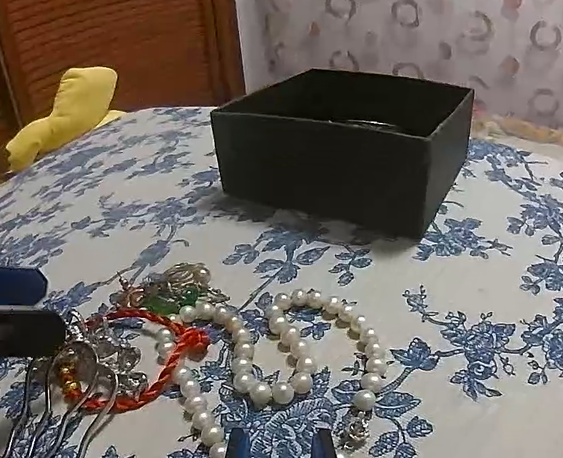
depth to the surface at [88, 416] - 15 cm
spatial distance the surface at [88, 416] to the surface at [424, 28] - 214 cm
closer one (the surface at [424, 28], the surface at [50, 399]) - the surface at [50, 399]
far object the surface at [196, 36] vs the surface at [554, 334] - the surface at [196, 36]
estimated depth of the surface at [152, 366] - 17 cm
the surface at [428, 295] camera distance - 19 cm
